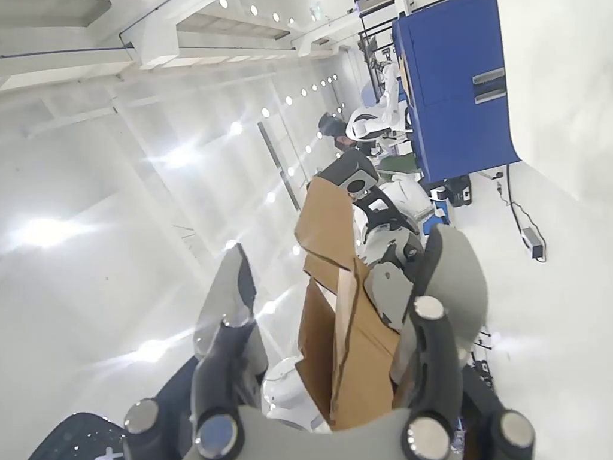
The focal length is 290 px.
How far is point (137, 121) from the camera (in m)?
4.10
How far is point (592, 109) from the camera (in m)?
0.30
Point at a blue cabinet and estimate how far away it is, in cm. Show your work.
Location: (454, 90)
Edges: (442, 1), (472, 172)
Size in the image = √((472 - 442)² + (172 - 1)²) = 174 px
Real size ≈ 61.3 cm
Depth = focal length × real size / size in the image = 290 × 61.3 / 174 = 102.2 cm
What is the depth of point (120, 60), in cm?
370.7
